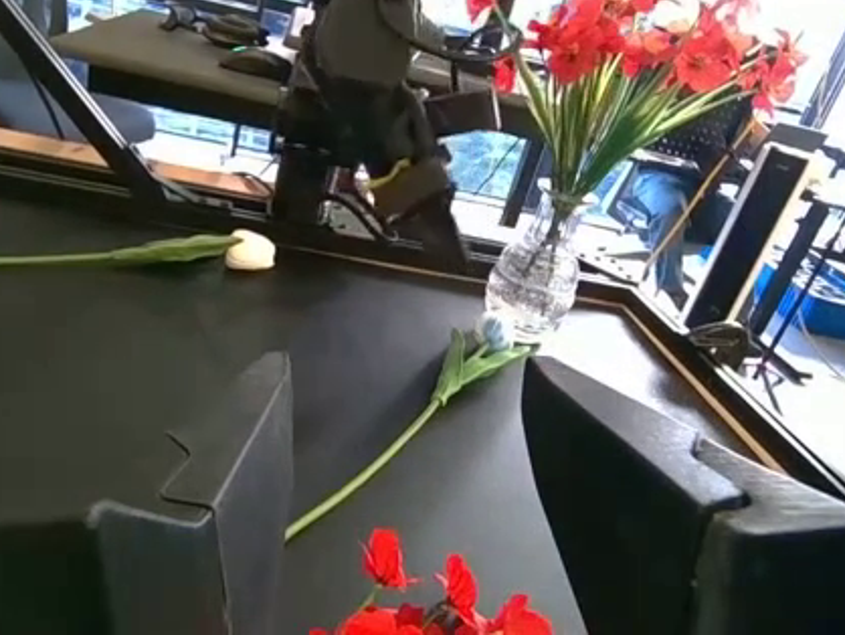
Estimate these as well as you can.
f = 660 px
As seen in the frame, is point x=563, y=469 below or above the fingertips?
below
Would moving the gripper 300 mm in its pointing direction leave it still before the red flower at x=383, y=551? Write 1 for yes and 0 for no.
0
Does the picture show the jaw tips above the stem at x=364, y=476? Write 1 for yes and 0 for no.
1
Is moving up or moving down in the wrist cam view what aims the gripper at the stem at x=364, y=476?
down
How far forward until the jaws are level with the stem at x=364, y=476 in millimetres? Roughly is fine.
roughly 207 mm
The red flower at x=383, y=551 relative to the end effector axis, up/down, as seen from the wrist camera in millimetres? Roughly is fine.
155 mm down
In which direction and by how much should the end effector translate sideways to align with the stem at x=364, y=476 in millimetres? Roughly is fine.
16 mm to the left
